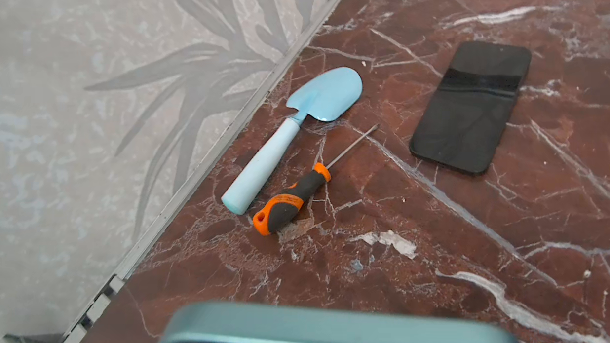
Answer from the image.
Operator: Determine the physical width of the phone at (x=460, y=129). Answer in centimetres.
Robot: 7.2
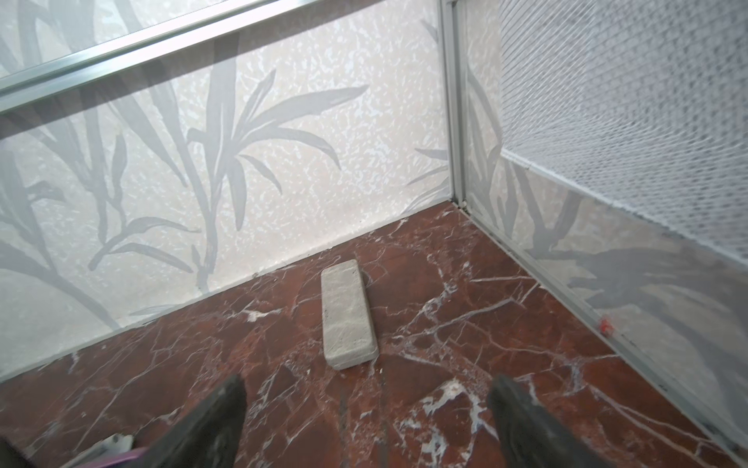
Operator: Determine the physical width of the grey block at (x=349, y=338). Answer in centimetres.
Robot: 6.8
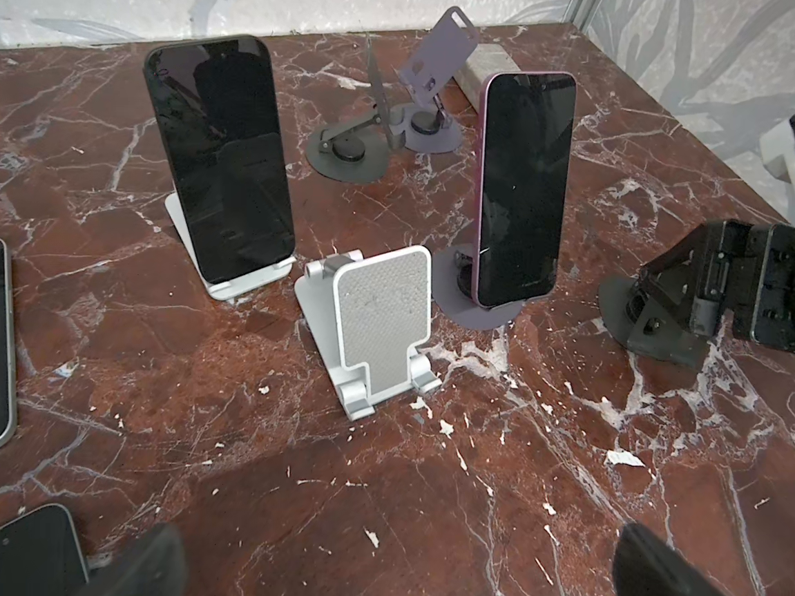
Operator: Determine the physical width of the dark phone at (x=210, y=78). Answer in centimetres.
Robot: 7.0
